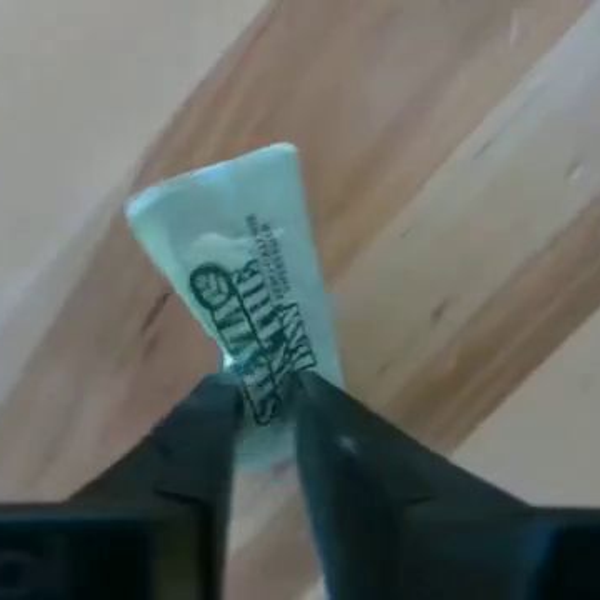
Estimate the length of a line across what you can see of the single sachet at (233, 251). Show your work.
Physical size ≈ 4.6 cm
Edge pixels: (206, 167), (283, 400)
Size in the image = sqrt((283 - 206)^2 + (400 - 167)^2) = 245 px
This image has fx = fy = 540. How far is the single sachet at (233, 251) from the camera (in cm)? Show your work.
Depth = focal length * physical size / size in the image = 540 * 4.6 / 245 = 10.1 cm
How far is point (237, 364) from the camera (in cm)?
10.0
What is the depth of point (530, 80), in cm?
9.5
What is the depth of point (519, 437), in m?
0.110
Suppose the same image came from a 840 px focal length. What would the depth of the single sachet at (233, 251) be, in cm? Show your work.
Depth = focal length * physical size / size in the image = 840 * 4.6 / 245 = 15.8 cm
